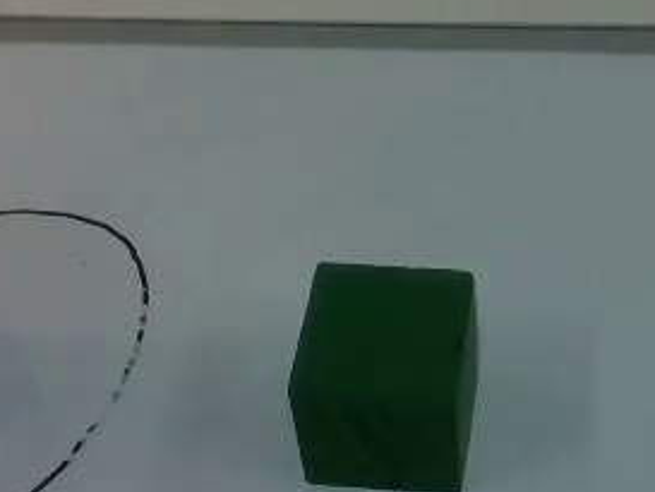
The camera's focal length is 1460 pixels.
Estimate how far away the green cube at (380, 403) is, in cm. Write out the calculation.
True size ≈ 7.0 cm
Endpoints: (375, 491), (390, 264)
Apparent size = √((390 - 375)² + (491 - 264)²) = 227 px
Distance from the camera = focal length · true size / apparent size = 1460 · 7.0 / 227 = 45.0 cm
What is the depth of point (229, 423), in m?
0.468
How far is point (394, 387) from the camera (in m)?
0.410
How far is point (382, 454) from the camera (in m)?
0.431
